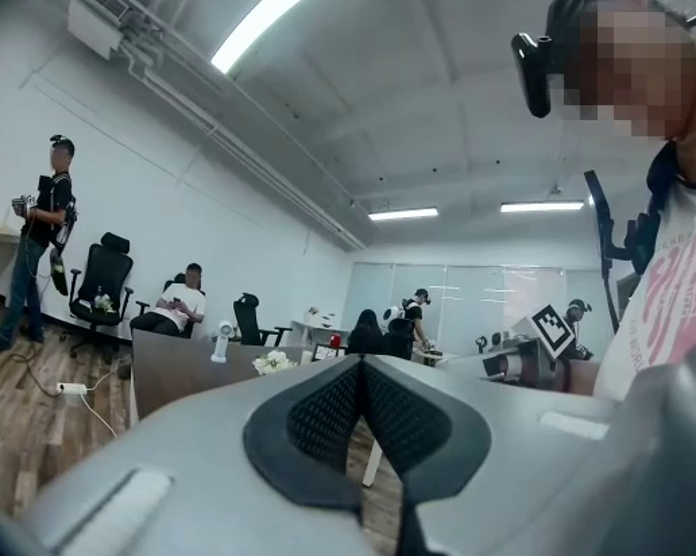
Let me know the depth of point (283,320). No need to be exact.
About 3.68 m.
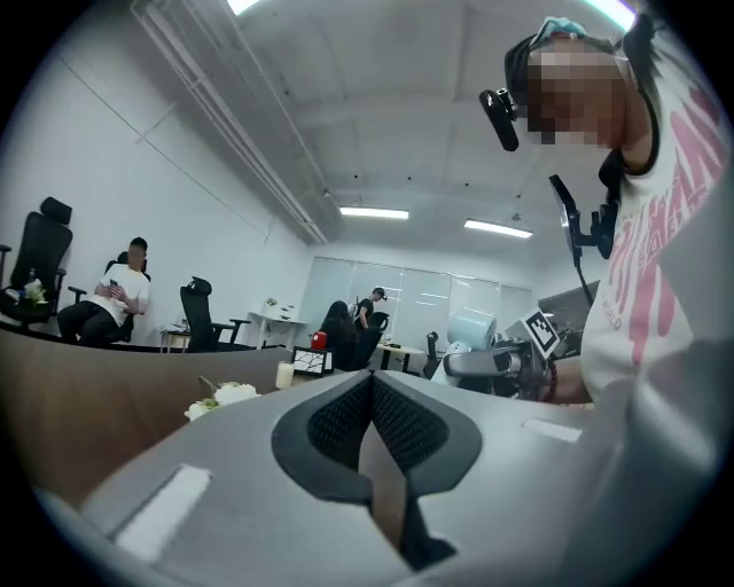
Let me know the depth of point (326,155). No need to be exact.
About 2.70 m.
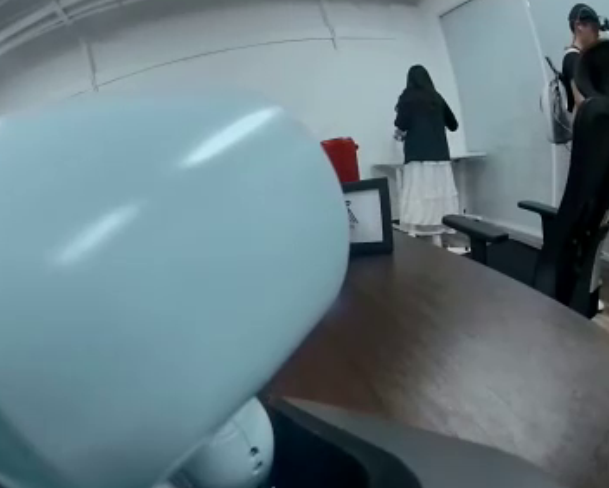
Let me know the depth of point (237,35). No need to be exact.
About 2.22 m.
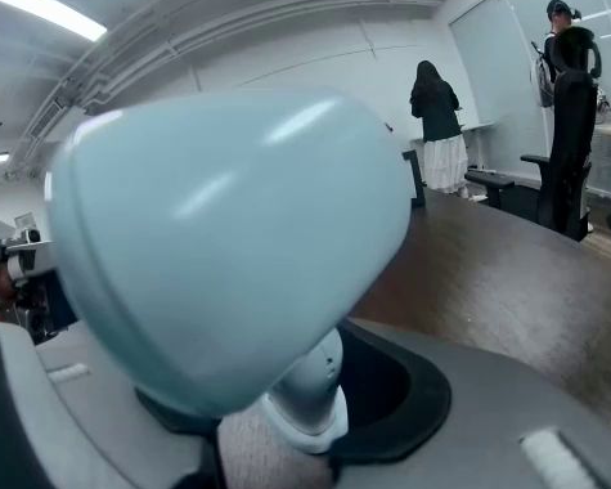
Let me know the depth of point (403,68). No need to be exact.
About 1.94 m.
